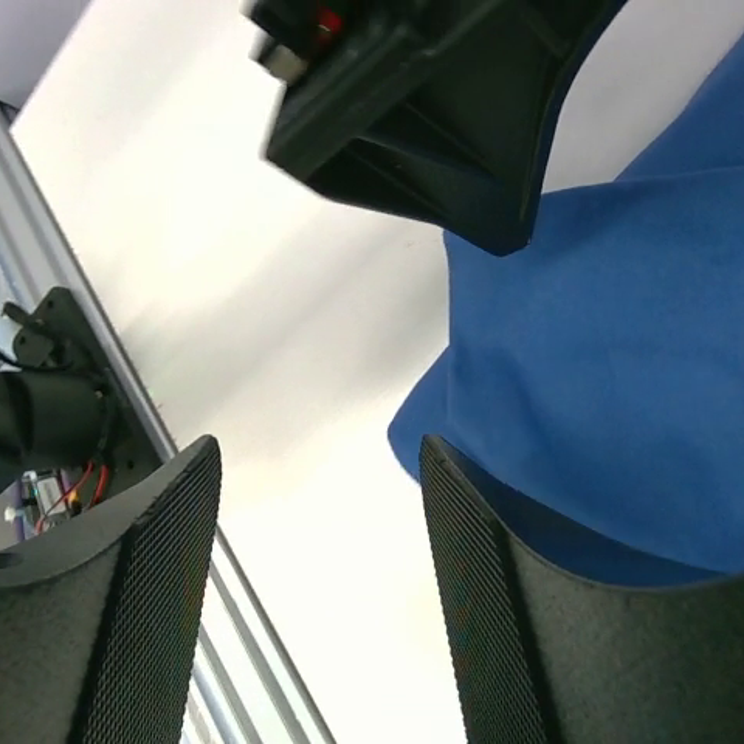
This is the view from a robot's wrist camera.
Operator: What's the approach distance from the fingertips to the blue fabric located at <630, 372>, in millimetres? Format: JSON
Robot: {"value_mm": 39}
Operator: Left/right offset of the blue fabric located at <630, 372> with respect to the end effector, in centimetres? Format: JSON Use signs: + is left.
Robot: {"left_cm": -9.6}
